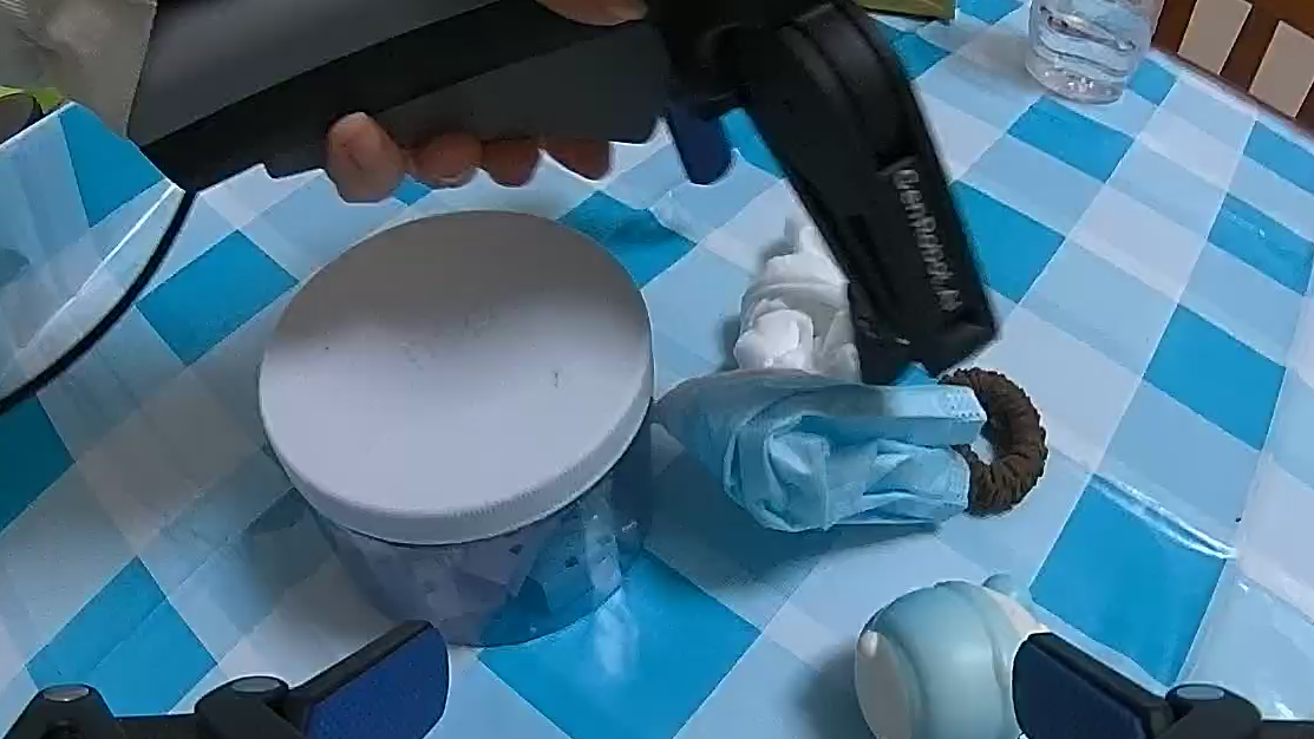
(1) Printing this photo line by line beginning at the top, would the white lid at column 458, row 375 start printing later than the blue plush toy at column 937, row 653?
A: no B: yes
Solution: A
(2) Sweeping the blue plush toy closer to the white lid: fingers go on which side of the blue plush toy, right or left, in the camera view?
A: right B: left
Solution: A
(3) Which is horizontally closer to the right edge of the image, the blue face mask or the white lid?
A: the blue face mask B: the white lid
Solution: A
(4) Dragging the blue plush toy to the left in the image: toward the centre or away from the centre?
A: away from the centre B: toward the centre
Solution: B
